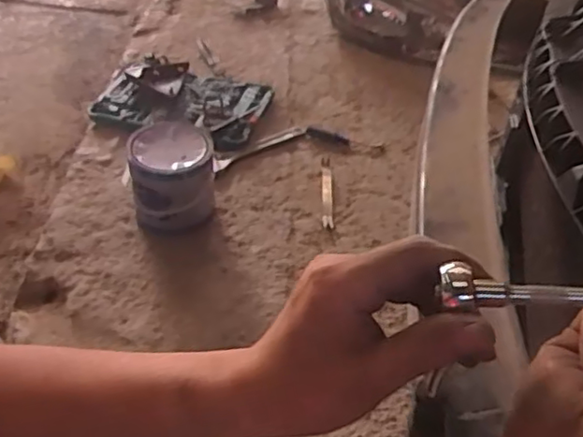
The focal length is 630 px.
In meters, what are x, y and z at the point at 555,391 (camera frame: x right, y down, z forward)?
(0.110, 0.072, 0.263)

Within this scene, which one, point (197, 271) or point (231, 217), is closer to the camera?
point (197, 271)

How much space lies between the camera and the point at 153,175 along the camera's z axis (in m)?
1.106

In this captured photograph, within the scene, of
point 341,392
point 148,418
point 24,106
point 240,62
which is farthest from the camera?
point 240,62

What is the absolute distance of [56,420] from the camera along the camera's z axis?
336mm

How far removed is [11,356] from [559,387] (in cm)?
28.9

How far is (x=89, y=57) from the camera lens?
1.861 m

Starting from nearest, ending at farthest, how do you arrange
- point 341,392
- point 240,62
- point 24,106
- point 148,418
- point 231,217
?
1. point 341,392
2. point 148,418
3. point 231,217
4. point 24,106
5. point 240,62

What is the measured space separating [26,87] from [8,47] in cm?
20.1

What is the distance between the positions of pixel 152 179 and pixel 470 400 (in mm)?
803

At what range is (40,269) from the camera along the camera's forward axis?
111.8 centimetres

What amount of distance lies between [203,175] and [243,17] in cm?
101.9

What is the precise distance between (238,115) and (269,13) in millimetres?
673

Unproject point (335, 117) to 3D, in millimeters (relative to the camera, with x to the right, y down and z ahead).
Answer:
(110, -252, 1578)

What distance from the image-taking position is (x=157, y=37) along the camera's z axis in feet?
6.079

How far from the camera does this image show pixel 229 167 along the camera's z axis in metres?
1.376

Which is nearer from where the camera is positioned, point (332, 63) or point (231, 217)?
point (231, 217)

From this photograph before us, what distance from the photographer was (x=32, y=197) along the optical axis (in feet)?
4.286

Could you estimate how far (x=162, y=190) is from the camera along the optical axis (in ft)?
3.681

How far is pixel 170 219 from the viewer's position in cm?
116.0

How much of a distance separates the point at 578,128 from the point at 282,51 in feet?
4.569

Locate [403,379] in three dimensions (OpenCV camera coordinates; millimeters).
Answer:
(50, 72, 281)

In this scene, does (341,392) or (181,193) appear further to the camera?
(181,193)
